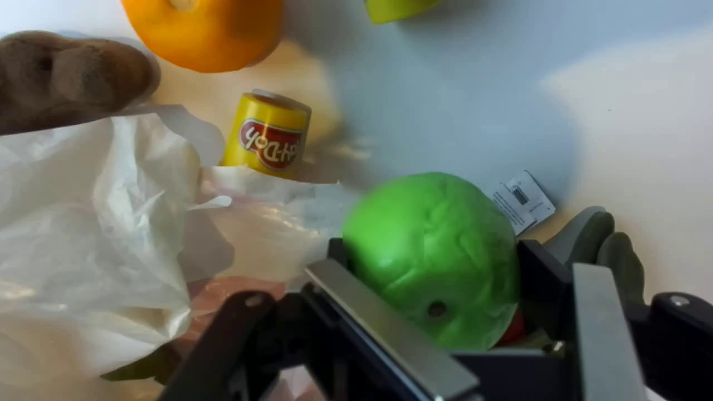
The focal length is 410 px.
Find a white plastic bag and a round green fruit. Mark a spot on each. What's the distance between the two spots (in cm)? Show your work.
White plastic bag: at (100, 176), depth ≈ 20.2 cm
Round green fruit: at (429, 235), depth ≈ 13.7 cm
Gap in the image plane ≈ 15.3 cm
Depth gap = 20.2 - 13.7 = 6.5 cm
Distance = sqrt(gap in the image plane^2 + depth gap^2) = sqrt(15.3^2 + 6.5^2) = 16.6 cm
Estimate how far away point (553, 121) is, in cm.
24.0
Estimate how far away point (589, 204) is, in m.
0.258
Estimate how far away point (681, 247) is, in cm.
26.3
